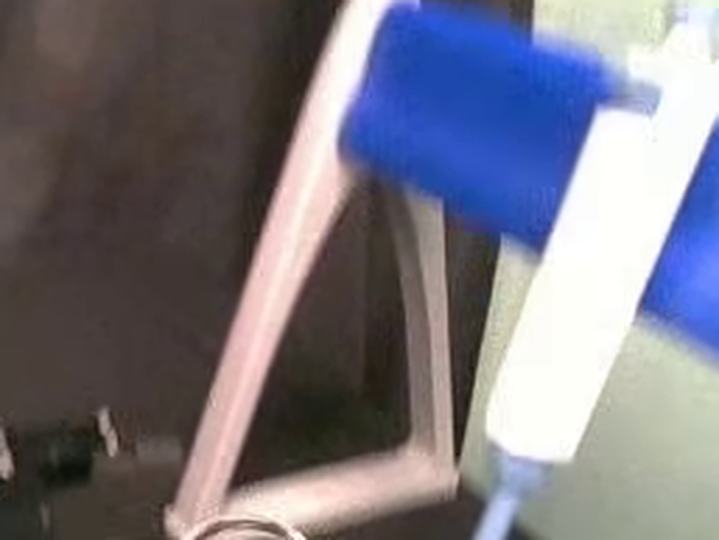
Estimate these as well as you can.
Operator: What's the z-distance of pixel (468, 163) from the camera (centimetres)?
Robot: 42.2 cm.
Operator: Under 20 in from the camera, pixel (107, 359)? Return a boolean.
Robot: False
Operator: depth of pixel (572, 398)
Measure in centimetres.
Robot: 35.0 cm.
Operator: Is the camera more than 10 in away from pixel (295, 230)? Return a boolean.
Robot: True
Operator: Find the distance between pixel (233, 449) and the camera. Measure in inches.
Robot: 20.3 in.
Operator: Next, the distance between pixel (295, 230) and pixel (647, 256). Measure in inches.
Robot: 7.2 in.
